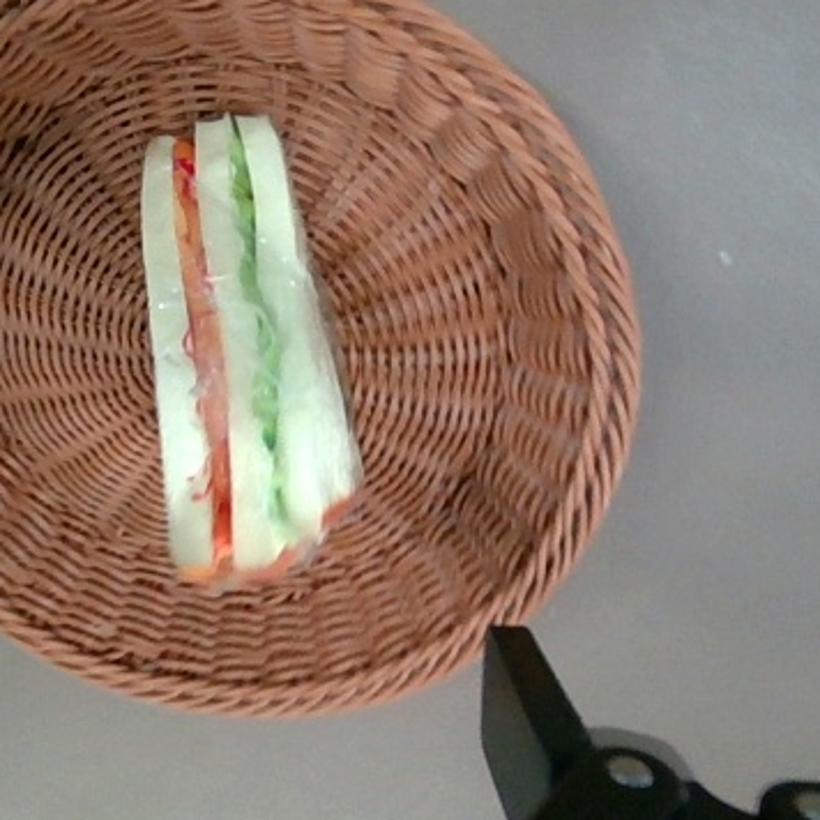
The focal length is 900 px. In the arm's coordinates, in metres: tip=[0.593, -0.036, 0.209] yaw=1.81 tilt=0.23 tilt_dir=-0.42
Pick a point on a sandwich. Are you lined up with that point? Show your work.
Sandwich: pixel (238, 355)
Where the gripper would land: (300, 410)
Gap right in the picture ~ -0.019 m
Gap up in the picture ~ 0.014 m
Picture right, in the arm's axes = (cos(yaw), sin(yaw)) = (cos(1.81), sin(1.81)) = (-0.237, 0.972)
Picture up, in the arm's axes = (-sin(yaw), cos(yaw)) = (-0.972, -0.237)
Move = gap right * picture right + gap up * picture up = -0.019 * (-0.237, 0.972) + 0.014 * (-0.972, -0.237) = (-0.009, -0.022) m
Target = tip + move = (0.593, -0.036) + (-0.009, -0.022) = (0.584, -0.058) m
Distance to move = sqrt((-0.009)**2 + (-0.022)**2) = 0.024 m
Lined up (within 0.02 m)? 0.024 >= 0.02, so no
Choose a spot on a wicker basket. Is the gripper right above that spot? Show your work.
Wicker basket: pixel (519, 226)
Where the gripper would land: (300, 410)
Gap right in the picture ~ 0.065 m
Gap up in the picture ~ 0.041 m
Picture right, in the arm's axes = (cos(yaw), sin(yaw)) = (cos(1.81), sin(1.81)) = (-0.237, 0.972)
Picture up, in the arm's axes = (-sin(yaw), cos(yaw)) = (-0.972, -0.237)
Move = gap right * picture right + gap up * picture up = 0.065 * (-0.237, 0.972) + 0.041 * (-0.972, -0.237) = (-0.055, 0.053) m
Target = tip + move = (0.593, -0.036) + (-0.055, 0.053) = (0.538, 0.017) m
Distance to move = sqrt((-0.055)**2 + 0.053**2) = 0.076 m
Lined up (within 0.02 m)? 0.076 >= 0.02, so no
